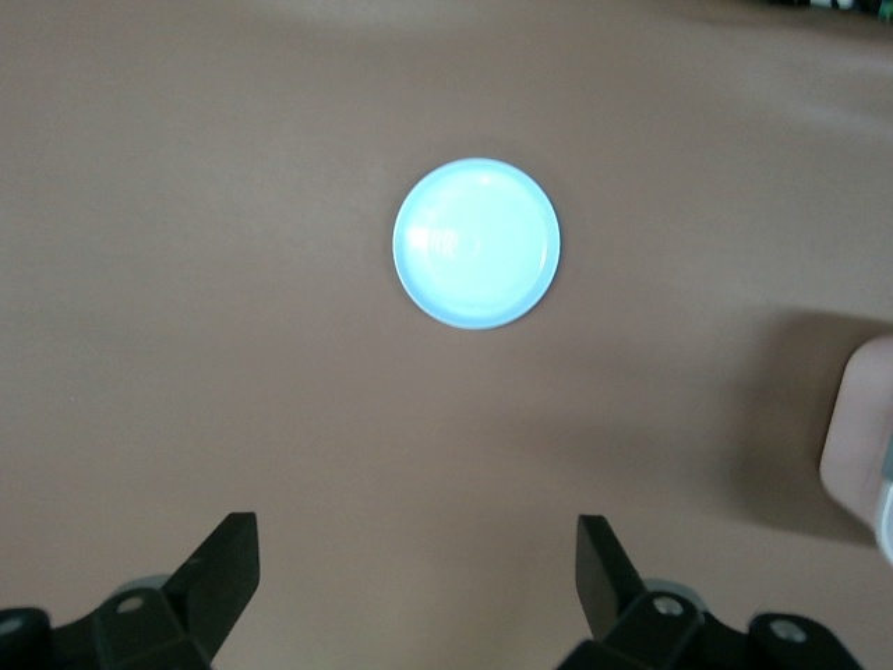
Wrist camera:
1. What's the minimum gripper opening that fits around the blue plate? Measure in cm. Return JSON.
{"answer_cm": 18.3}
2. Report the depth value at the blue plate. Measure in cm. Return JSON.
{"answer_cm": 61.1}
